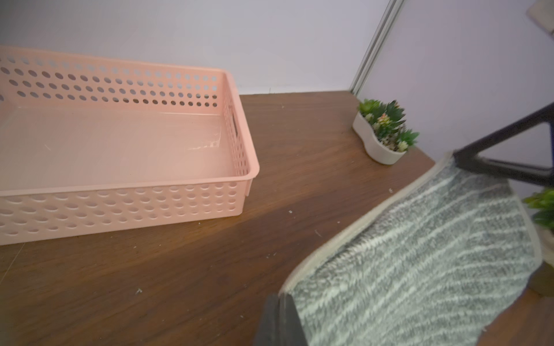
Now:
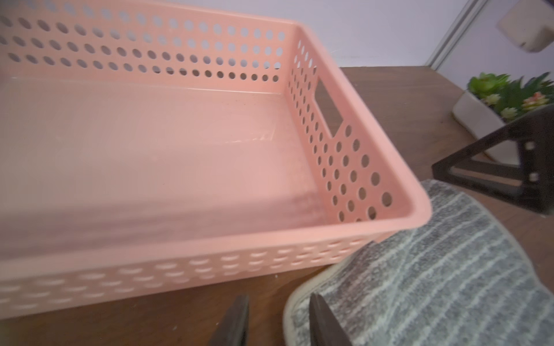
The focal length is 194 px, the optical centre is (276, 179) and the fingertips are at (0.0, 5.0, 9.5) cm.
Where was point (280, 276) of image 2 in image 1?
[202, 223]
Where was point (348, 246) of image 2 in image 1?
[230, 190]
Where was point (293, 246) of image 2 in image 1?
[194, 185]
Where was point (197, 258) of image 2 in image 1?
[139, 189]
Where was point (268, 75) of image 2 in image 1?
[209, 102]
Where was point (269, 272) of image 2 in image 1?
[192, 217]
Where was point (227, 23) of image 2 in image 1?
[175, 71]
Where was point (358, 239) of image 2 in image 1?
[232, 184]
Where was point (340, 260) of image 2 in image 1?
[237, 213]
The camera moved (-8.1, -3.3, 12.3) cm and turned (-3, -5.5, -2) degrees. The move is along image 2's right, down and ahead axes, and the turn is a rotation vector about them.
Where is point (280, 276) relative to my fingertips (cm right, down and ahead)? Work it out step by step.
Match in image 1: (202, 223)
Lens distortion: small
Corrected for the turn = (202, 223) rotated by (3, 5.5, 2) degrees = (222, 209)
Shift in y = 209 - 276 = -67 px
Pixels from centre = 209 - 179 = 30 px
Depth = (focal length × move down - pixels from centre × move ahead) / shift = (194 × (-3.3) - 30 × 12.3) / (-67) = (-640.2 - 369) / (-67) = -1009.2 / (-67) = 15.1 cm
Right of the camera ≈ 0.3 cm
Down from the camera ≈ 7.0 cm
From the fingertips = (right, down, depth) - fingertips = (0.3, 7.0, 15.1) - (0.0, 5.0, 9.5) = (0.3, 2.0, 5.6) cm
Would closing now pinch that exact spot? no
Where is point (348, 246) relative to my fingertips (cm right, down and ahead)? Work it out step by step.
Match in image 1: (230, 190)
Lens distortion: small
Corrected for the turn = (230, 190) rotated by (3, 5.5, 2) degrees = (249, 178)
Shift in x = 249 - 348 = -99 px
Pixels from centre = 249 - 276 = -27 px
Depth = (focal length × move right - pixels from centre × move ahead) / shift = (194 × (-8.1) - (-27) × 12.3) / (-99) = (-1571.4 - (-332.1)) / (-99) = -1239.3 / (-99) = 12.5 cm
Right of the camera ≈ 4.6 cm
Down from the camera ≈ 4.0 cm
From the fingertips = (right, down, depth) - fingertips = (4.6, 4.0, 12.5) - (0.0, 5.0, 9.5) = (4.6, -1.0, 3.0) cm
Would closing now pinch that exact spot? no
